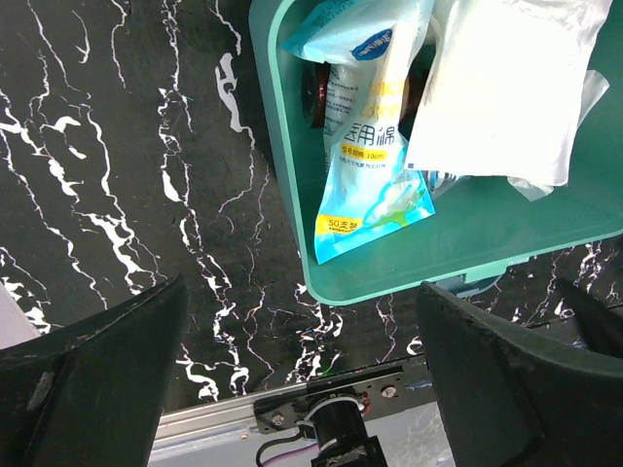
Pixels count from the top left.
If you want to line up with the white pouch at (506, 88), is it a left or a right move?
right
From this vantage point, how far off is the white pouch at (506, 88) (inches)? Number only.
7.7
